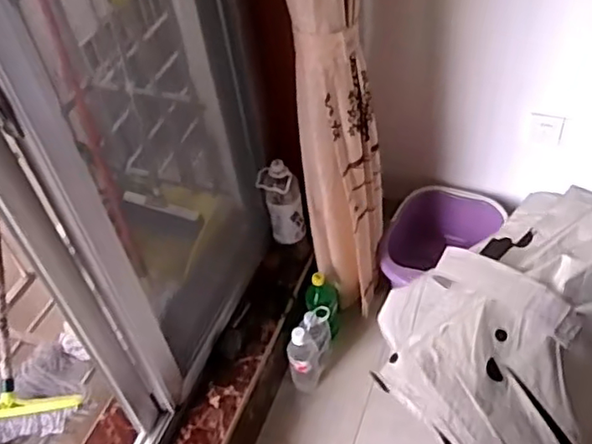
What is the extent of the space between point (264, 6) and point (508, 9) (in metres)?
0.633

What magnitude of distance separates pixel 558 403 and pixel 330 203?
44.88 inches

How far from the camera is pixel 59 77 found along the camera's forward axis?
1768 mm

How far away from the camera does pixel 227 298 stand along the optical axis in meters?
1.491

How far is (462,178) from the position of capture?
168.5cm

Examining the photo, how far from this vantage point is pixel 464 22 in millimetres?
1503

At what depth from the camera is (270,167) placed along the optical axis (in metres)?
1.463

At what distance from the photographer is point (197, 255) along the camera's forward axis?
67.49 inches

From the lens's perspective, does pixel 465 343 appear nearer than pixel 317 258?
Yes

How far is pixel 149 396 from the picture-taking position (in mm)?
1350

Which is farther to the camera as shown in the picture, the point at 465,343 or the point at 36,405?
the point at 36,405

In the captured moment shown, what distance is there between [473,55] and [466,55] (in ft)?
0.057

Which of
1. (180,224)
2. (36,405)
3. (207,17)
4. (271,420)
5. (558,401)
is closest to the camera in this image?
(558,401)

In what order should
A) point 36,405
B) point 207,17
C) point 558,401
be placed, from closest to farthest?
point 558,401 → point 207,17 → point 36,405

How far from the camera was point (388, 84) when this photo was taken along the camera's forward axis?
1.627 meters

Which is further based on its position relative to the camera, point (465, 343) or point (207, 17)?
point (207, 17)

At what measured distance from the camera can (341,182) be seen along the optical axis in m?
1.364

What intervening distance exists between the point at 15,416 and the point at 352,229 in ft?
2.806

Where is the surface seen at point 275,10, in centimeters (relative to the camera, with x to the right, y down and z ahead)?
(-4.2, -43.5, 125.1)

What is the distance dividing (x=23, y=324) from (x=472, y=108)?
138.0 centimetres

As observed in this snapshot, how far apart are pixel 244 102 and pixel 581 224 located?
1.138 meters

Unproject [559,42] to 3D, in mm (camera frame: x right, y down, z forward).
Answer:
(657, -448, 1447)

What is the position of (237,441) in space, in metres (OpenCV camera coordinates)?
(-0.126, 0.484, 1.390)
